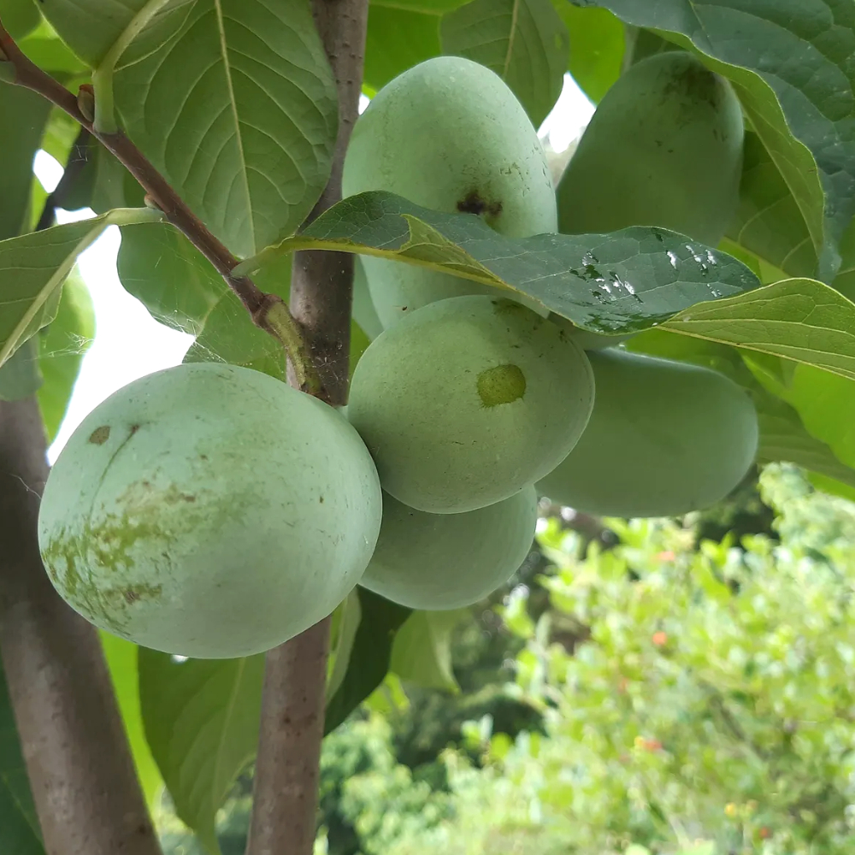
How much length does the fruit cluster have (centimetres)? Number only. 17.6
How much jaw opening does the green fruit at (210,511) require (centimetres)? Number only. 6.6
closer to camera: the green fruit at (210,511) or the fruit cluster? green fruit
